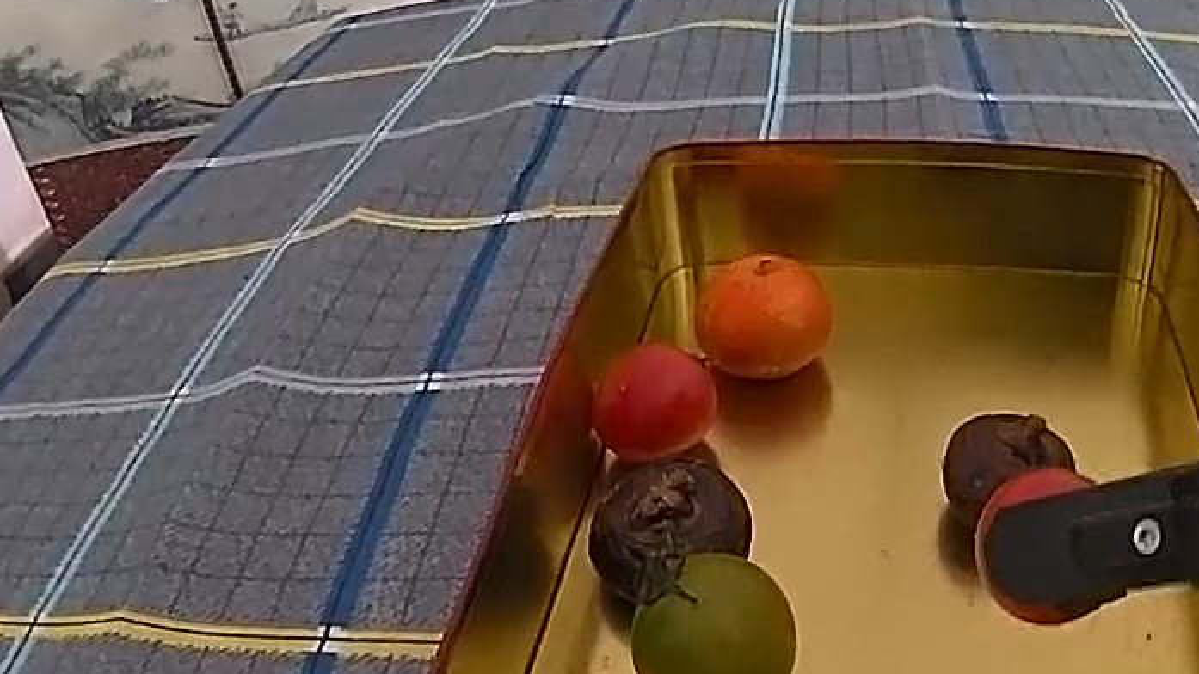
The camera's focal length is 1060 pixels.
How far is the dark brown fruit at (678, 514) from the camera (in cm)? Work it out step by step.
True span ≈ 3.8 cm
Edges: (591, 554), (736, 488)
Span in the image = √((736 − 591)² + (554 − 488)²) = 159 px
Depth = focal length × true span ÷ span in the image = 1060 × 3.8 ÷ 159 = 25.3 cm
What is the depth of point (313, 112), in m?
0.57
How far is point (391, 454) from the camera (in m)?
0.33
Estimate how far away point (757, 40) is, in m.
0.55
